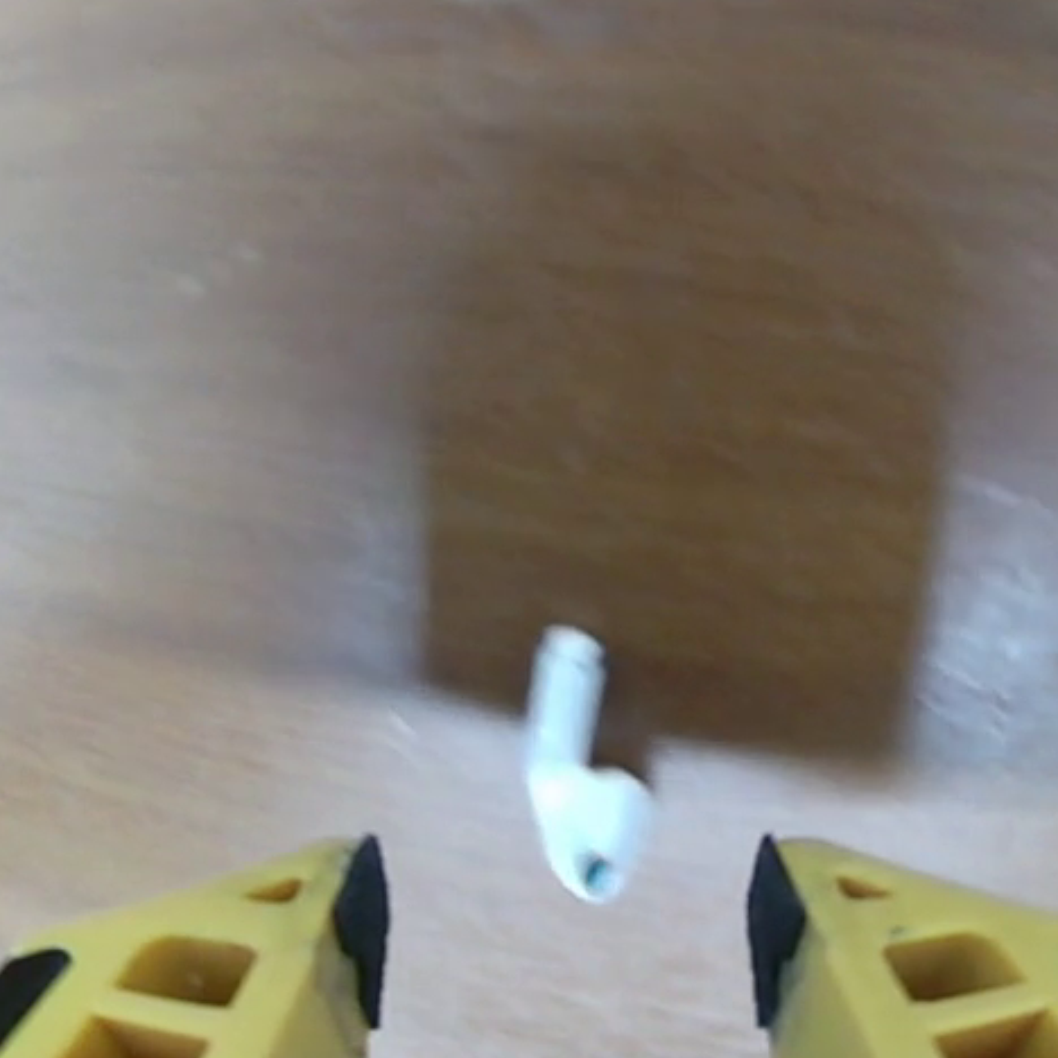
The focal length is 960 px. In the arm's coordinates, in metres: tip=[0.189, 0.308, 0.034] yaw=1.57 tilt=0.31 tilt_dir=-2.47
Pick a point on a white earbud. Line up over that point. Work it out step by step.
White earbud: pixel (588, 808)
Going straight down, the gripper lands at: (641, 757)
Offset right in the picture ~ -0.006 m
Offset up in the picture ~ -0.009 m
Picture right, in the arm's axes = (cos(yaw), sin(yaw)) = (cos(1.57), sin(1.57)) = (0.001, 1.000)
Picture up, in the arm's axes = (-sin(yaw), cos(yaw)) = (-1.000, 0.001)
Move = offset right * picture right + offset up * picture up = -0.006 * (0.001, 1.000) + (-0.009) * (-1.000, 0.001) = (0.009, -0.006) m
Goal = tip + move = (0.189, 0.308) + (0.009, -0.006) = (0.198, 0.302) m
Distance to move = sqrt(0.009**2 + (-0.006)**2) = 0.011 m
Lined up already (within 0.02 m)? 0.011 < 0.02, so yes
